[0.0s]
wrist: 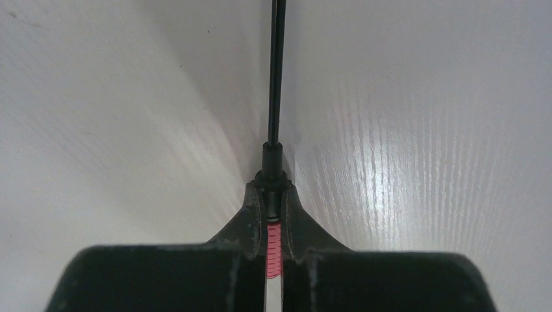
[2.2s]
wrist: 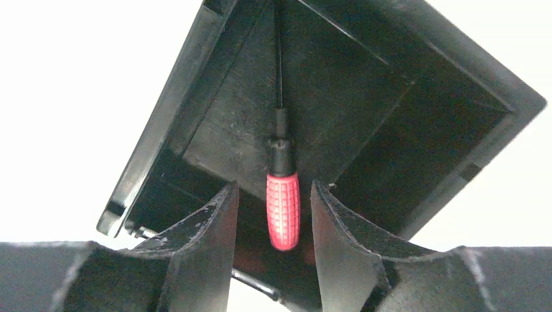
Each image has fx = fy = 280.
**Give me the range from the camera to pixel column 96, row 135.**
17.9 centimetres or so.

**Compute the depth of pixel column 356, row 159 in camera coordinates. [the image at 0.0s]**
Maybe 14.2 centimetres.

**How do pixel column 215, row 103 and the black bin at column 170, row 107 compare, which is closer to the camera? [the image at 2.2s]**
The closer one is the black bin at column 170, row 107.

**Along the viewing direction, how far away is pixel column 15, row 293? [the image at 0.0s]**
Around 25.9 centimetres.

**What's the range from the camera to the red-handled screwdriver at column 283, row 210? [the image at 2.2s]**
Close to 18.4 centimetres.

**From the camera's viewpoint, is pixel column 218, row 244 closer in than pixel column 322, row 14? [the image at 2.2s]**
yep

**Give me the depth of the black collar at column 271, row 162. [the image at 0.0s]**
It's 13.1 centimetres away.

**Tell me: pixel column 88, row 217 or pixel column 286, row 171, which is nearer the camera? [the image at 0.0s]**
Pretty sure it's pixel column 286, row 171.

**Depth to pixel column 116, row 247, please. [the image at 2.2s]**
Roughly 21.7 centimetres from the viewpoint.

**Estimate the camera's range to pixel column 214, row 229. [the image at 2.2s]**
Around 8.8 centimetres.

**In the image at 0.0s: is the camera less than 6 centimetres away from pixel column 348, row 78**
nope

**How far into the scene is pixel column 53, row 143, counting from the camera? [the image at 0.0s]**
Looks like 13.5 centimetres.

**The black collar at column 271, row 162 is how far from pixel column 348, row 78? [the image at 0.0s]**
About 5.0 centimetres apart.

